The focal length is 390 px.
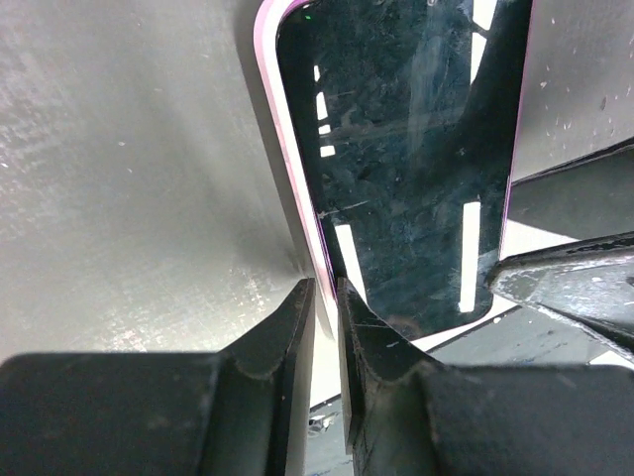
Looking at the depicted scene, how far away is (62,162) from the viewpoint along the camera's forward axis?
0.101m

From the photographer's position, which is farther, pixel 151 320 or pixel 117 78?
pixel 151 320

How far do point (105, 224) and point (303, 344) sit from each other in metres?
0.069

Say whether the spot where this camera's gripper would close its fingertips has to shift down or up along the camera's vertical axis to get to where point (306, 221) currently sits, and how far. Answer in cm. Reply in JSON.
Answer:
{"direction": "up", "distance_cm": 2.5}

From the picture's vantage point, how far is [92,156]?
102mm

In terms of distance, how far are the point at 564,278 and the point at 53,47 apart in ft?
0.467

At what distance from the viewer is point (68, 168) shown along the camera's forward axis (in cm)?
10.2

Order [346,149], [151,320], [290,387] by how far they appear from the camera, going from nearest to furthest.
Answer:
[290,387], [346,149], [151,320]

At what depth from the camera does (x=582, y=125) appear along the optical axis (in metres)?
0.167

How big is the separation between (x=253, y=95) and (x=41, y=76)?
50 mm

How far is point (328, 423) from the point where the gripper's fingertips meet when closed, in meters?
0.111

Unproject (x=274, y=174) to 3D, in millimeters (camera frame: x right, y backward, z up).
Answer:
(-15, -125, 21)

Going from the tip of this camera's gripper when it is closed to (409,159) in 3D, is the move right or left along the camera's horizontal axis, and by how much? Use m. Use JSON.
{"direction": "right", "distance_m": 0.027}

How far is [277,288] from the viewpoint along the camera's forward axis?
0.152m

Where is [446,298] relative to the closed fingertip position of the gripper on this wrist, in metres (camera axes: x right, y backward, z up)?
(0.052, -0.017, -0.007)

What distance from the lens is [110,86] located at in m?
0.096

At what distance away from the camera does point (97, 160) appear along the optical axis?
0.339ft

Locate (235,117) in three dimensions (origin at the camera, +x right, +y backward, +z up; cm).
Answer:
(-2.5, -11.1, 3.5)

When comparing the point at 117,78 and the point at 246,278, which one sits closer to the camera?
the point at 117,78

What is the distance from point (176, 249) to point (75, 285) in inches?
1.27

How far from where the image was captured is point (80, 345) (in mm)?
133

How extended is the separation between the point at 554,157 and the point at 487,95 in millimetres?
74

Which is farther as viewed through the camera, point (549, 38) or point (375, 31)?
point (549, 38)

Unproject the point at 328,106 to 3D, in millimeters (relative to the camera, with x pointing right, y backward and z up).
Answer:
(2, -109, 37)

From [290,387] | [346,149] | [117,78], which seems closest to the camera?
[290,387]

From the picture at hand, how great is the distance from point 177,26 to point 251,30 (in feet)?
0.060

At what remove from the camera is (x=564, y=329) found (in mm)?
266
